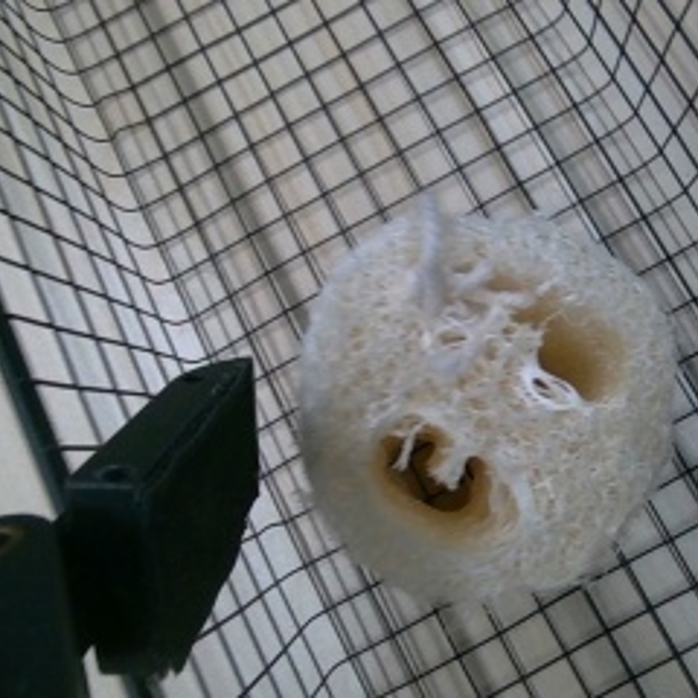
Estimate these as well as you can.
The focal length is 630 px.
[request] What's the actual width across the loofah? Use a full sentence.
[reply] The width of the loofah is 5.6 cm.
